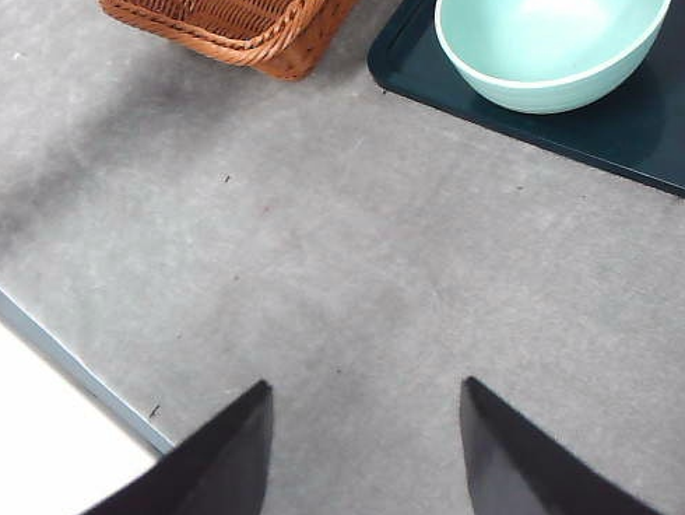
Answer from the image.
**Question:** Depth-wise, which is further back, the spot at (579, 193) or the spot at (118, 335)?
**Answer:** spot at (118, 335)

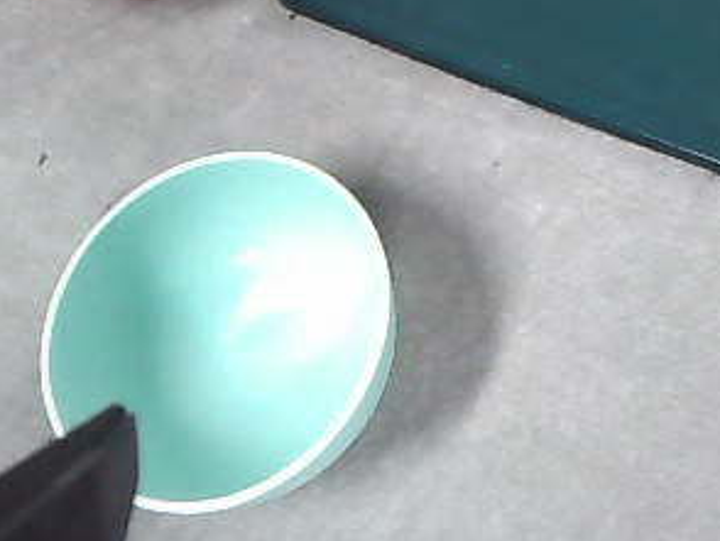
**Question:** Depth-wise, which is further back, the spot at (30, 99) or the bowl near (221, 321)?
**Answer:** spot at (30, 99)

